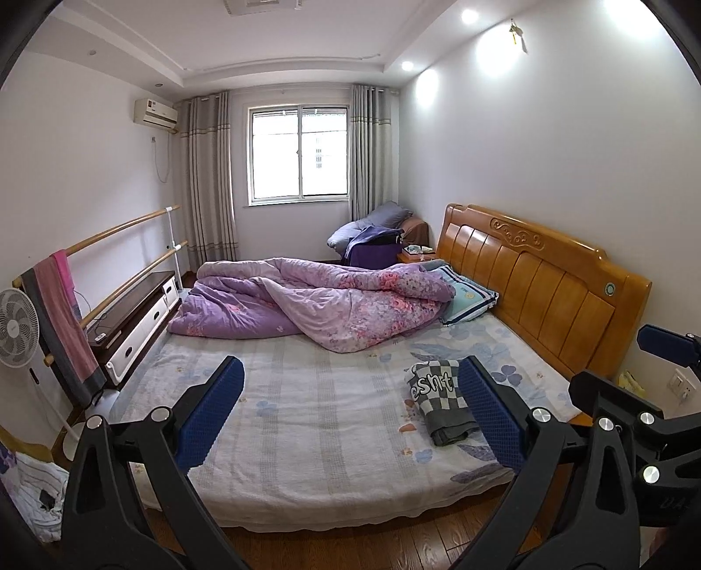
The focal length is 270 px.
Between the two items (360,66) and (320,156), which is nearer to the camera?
(360,66)

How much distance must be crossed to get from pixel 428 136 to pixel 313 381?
267.2cm

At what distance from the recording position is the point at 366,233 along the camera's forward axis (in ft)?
9.360

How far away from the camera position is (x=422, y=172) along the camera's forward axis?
2.845 metres

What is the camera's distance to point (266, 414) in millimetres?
883

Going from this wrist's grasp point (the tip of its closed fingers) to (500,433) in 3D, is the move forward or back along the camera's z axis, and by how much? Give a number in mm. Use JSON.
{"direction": "back", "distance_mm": 61}

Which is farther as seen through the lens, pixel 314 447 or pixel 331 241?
pixel 331 241

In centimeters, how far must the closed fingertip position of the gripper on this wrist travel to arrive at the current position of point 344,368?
107.9

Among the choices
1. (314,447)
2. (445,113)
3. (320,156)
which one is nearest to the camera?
(314,447)

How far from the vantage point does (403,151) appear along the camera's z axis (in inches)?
129.29

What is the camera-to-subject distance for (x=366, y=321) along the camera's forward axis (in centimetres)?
132.6

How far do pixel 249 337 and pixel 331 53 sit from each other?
9.589ft

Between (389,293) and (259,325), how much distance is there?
71.8 cm

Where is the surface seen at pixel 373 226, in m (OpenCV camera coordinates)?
(0.272, -0.633, 2.965)

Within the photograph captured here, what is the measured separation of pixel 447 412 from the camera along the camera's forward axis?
823mm

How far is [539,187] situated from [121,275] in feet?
11.149

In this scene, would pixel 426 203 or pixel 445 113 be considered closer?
pixel 445 113

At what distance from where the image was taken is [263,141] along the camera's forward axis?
3.235m

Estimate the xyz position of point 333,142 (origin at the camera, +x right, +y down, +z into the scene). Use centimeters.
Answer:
(-21.4, -193.6, 337.9)

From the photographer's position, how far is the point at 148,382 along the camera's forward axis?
35.92 inches

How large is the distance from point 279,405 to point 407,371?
563 mm

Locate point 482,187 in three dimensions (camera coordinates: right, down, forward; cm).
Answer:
(101.6, -72.4, 178.3)

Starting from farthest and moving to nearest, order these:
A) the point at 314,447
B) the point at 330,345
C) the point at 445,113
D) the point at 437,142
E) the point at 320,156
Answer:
1. the point at 320,156
2. the point at 437,142
3. the point at 445,113
4. the point at 330,345
5. the point at 314,447

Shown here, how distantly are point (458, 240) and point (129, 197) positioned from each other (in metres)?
3.192

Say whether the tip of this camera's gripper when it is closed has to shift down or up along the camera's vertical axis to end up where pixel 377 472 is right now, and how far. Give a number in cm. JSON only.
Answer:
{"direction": "down", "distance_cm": 54.8}

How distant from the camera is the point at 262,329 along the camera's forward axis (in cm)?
134.0

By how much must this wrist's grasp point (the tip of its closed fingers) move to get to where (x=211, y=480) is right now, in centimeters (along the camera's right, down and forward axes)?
(-42.5, 58.1, 45.6)
